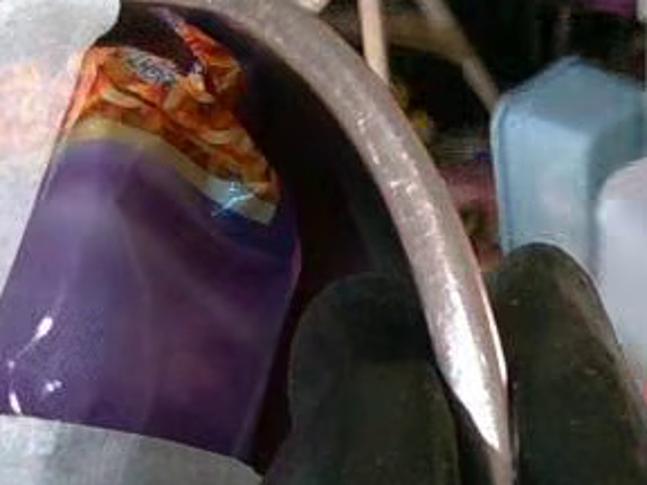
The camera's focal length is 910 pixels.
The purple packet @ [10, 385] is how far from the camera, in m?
0.100
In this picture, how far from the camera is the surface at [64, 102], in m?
0.113
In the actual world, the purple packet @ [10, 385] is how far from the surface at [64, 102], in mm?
35
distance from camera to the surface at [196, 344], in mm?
107
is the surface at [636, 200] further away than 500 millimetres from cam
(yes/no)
no
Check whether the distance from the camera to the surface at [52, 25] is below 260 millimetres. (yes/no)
yes
